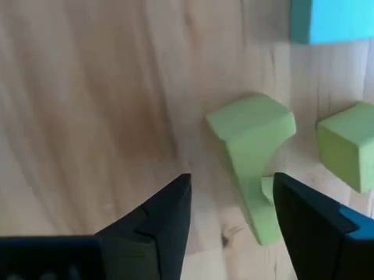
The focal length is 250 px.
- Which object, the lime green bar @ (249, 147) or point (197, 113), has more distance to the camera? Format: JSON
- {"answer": "point (197, 113)"}
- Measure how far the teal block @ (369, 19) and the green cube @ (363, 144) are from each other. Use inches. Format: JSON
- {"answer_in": 2.1}
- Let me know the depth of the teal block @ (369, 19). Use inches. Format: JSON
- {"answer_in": 3.8}
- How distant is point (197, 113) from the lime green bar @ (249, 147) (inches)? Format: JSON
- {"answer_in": 1.4}
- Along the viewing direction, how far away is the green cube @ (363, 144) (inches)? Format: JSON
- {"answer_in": 4.1}
